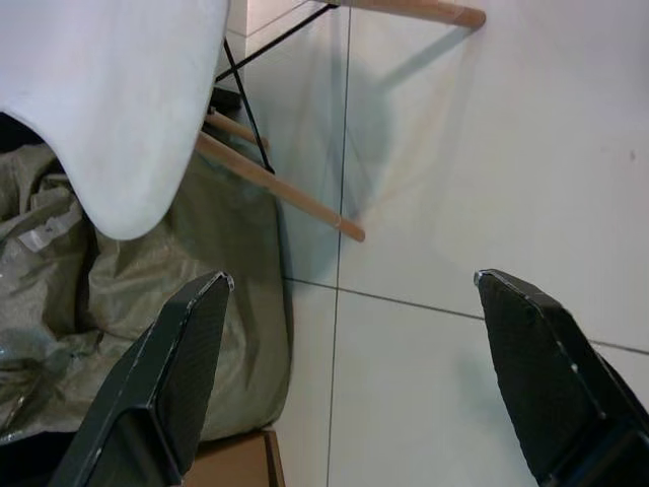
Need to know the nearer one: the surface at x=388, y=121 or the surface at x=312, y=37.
The surface at x=388, y=121
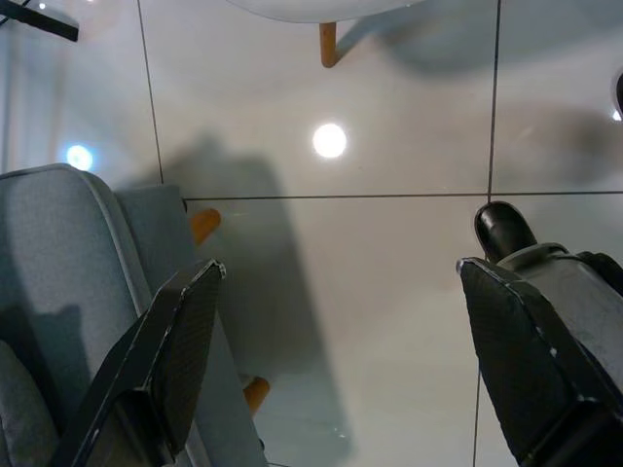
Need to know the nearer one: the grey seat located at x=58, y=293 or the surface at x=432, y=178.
The grey seat located at x=58, y=293
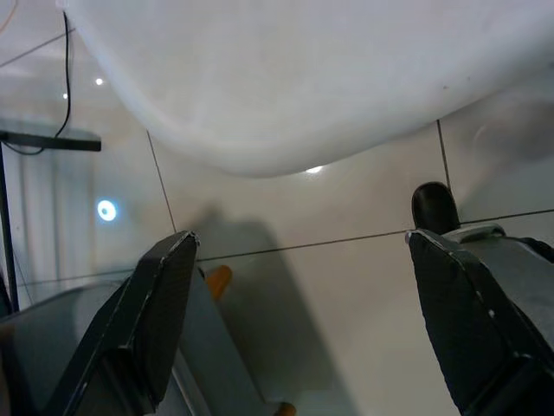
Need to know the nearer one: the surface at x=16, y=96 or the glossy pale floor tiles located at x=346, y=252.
The glossy pale floor tiles located at x=346, y=252
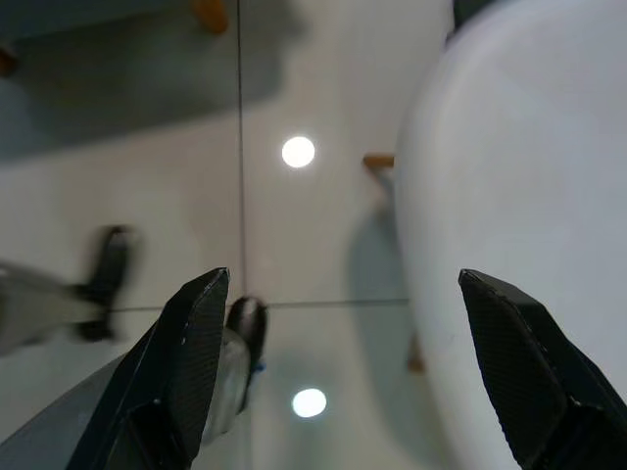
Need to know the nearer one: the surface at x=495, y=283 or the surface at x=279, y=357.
The surface at x=495, y=283
